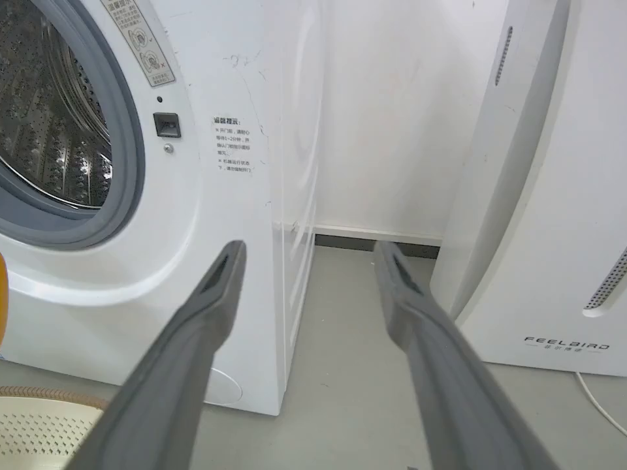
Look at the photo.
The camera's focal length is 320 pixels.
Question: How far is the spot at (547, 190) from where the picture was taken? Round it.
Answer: Looks like 41 centimetres.

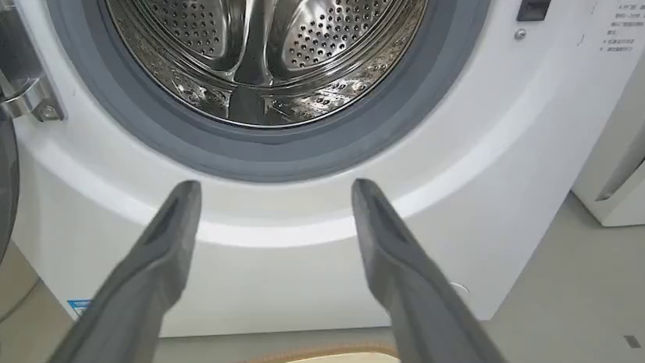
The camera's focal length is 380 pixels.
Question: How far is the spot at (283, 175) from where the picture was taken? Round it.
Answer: Looks like 40 centimetres.

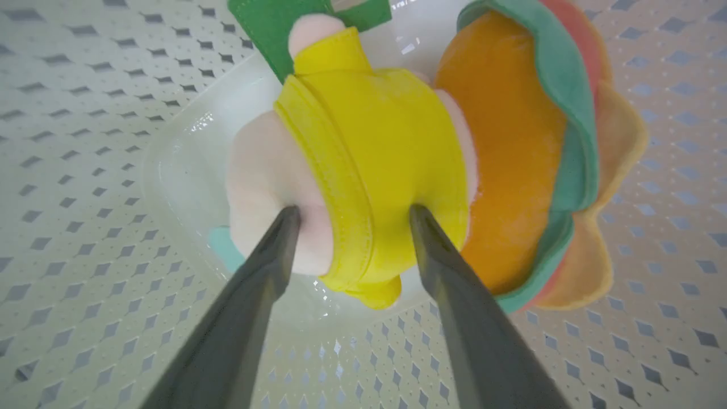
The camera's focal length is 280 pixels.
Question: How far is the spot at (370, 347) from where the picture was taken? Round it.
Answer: Looks like 20 centimetres.

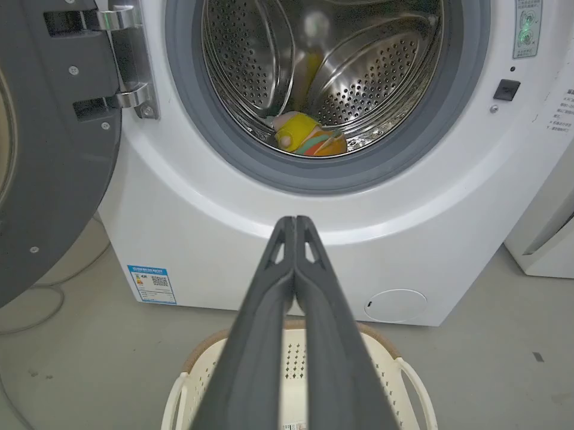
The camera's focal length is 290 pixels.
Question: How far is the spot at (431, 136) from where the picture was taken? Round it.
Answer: Looks like 35 centimetres.

